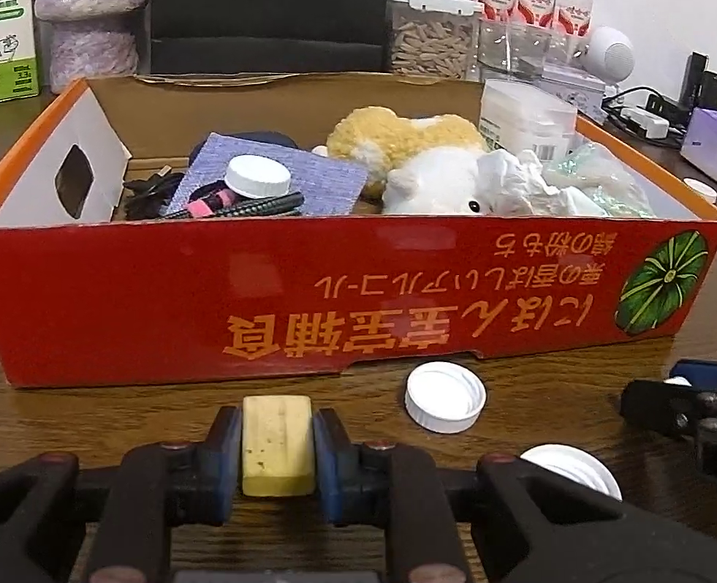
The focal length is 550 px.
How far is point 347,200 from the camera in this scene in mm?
280

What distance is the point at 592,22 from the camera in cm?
69.8

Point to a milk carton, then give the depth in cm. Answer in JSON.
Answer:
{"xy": [6, 9], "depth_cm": 47.6}

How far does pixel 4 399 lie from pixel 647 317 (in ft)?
0.97

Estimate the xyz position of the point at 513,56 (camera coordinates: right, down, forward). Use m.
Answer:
(0.198, -0.283, 0.608)

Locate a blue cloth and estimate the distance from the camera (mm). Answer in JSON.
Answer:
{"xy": [330, 182], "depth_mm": 289}

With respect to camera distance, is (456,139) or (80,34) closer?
(456,139)

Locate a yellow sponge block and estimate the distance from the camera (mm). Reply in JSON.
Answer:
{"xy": [276, 445], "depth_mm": 136}

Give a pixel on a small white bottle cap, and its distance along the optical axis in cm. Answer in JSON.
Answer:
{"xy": [444, 397], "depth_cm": 20.1}

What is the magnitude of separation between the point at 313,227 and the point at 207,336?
0.06 metres

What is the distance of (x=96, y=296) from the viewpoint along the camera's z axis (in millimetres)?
164

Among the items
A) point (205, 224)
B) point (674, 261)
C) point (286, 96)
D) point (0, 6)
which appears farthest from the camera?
point (0, 6)

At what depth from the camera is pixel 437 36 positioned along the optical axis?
0.58 m

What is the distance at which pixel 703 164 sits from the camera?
1.864 feet

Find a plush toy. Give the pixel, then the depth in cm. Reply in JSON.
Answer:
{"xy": [420, 142], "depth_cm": 31.6}

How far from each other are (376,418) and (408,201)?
11.8cm

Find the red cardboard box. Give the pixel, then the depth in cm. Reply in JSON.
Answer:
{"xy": [357, 302], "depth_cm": 19.2}

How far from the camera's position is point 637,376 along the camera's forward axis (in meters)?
0.24

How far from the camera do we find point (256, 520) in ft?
0.52

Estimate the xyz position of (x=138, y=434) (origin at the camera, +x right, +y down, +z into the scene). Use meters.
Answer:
(-0.077, 0.051, 0.178)

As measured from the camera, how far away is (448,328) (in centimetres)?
21.4

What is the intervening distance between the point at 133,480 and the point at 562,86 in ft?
2.21

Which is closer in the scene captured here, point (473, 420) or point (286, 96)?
point (473, 420)
